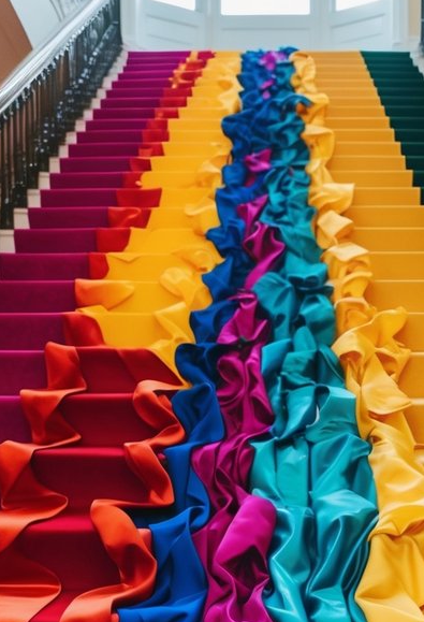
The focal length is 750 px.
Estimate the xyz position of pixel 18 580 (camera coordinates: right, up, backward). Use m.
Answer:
(-0.56, -0.78, -2.16)

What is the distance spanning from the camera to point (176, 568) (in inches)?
79.6

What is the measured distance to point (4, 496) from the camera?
2393mm

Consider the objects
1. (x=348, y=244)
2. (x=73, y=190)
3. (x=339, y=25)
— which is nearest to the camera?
(x=348, y=244)

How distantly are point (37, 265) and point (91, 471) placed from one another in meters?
1.56

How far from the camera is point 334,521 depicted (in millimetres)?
2035

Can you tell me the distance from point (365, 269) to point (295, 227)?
1.66 feet

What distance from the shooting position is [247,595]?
1910 millimetres

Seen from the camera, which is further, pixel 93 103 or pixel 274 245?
pixel 93 103

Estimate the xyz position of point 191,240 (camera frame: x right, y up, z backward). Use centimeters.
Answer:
(-10, 36, -388)

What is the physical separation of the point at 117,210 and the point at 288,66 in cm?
298

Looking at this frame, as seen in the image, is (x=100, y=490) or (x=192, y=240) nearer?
(x=100, y=490)

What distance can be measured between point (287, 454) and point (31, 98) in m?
3.30

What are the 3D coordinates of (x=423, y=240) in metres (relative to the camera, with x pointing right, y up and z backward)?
(1.08, 0.36, -3.76)

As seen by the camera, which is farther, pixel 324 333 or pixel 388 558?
pixel 324 333

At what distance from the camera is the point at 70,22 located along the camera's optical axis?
5499 millimetres

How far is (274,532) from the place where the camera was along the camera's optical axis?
209 cm

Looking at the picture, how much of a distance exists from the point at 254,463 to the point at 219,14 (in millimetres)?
8396

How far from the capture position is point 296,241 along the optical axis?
3.60 metres

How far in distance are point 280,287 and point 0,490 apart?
55.8 inches

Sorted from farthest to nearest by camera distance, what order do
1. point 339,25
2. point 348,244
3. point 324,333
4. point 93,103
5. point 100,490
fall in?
point 339,25 > point 93,103 > point 348,244 > point 324,333 > point 100,490

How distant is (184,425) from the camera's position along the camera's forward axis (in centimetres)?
258

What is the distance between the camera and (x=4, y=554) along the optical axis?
86.0 inches
